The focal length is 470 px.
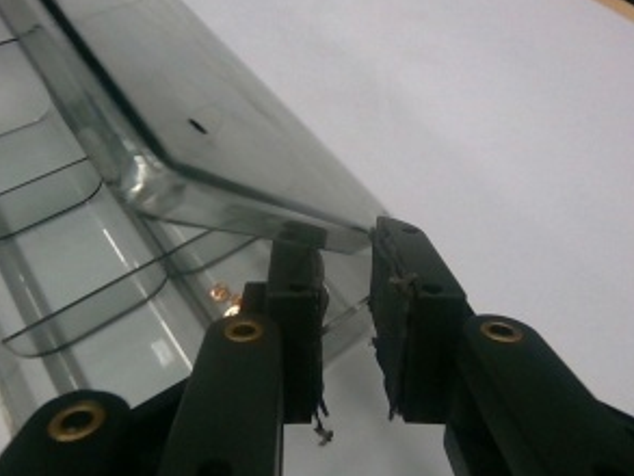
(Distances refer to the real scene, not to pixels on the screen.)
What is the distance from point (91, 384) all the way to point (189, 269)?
2.21 inches

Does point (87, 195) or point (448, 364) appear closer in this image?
point (448, 364)

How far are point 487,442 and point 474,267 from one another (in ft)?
0.51

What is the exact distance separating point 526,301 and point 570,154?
0.10 m

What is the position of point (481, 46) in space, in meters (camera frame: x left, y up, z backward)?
(-0.107, 0.125, -0.311)

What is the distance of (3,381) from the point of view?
159 mm

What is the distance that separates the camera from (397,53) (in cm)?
29.6

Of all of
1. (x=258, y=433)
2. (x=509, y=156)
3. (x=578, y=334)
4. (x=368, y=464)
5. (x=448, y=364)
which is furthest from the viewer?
(x=509, y=156)

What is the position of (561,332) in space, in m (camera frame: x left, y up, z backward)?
(-0.104, -0.040, -0.204)

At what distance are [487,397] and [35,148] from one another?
230 mm

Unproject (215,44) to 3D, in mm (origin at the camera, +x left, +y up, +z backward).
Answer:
(61, 116, -278)

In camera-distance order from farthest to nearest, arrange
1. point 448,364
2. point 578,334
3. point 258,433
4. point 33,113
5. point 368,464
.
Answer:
point 33,113, point 578,334, point 368,464, point 448,364, point 258,433

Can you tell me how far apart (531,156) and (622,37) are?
0.16 metres

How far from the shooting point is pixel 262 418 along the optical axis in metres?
0.06

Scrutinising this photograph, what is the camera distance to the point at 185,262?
0.639 ft

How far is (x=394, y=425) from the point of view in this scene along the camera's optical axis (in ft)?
0.57

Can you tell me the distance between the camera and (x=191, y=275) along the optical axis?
0.19 metres

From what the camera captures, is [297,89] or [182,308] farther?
[297,89]

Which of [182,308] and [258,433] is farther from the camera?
[182,308]

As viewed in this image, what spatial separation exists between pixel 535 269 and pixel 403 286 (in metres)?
0.16

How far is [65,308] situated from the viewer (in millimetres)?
173

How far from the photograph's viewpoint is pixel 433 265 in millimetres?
90

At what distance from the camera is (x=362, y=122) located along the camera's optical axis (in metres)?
0.26
